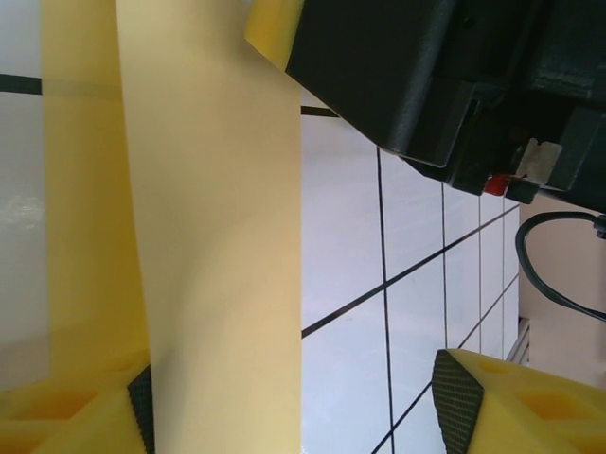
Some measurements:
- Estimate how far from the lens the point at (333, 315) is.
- 189 mm
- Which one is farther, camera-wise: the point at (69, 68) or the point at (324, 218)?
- The point at (324, 218)
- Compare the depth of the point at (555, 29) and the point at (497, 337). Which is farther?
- The point at (497, 337)
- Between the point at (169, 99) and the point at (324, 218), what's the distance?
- 90 mm
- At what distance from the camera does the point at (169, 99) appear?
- 115 mm
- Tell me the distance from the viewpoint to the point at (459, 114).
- 86 mm
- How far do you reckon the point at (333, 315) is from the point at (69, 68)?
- 148 mm
